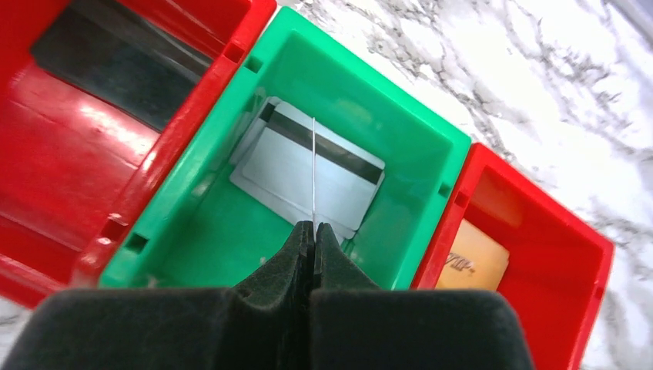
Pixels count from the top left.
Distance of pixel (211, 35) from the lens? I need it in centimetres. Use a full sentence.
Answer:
The distance between the lens and pixel (211, 35) is 20.9 centimetres.
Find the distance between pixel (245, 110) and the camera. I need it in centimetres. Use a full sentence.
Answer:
In this image, the depth of pixel (245, 110) is roughly 15.6 centimetres.
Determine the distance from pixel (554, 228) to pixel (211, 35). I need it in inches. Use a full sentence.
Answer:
Pixel (211, 35) lies at a distance from pixel (554, 228) of about 9.7 inches.
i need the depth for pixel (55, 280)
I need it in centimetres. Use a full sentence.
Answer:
The camera is separated from pixel (55, 280) by 15.3 centimetres.
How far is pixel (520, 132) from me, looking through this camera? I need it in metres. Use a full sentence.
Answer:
Seen from the camera, pixel (520, 132) lies at a depth of 0.293 metres.
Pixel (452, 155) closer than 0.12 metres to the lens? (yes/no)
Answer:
No
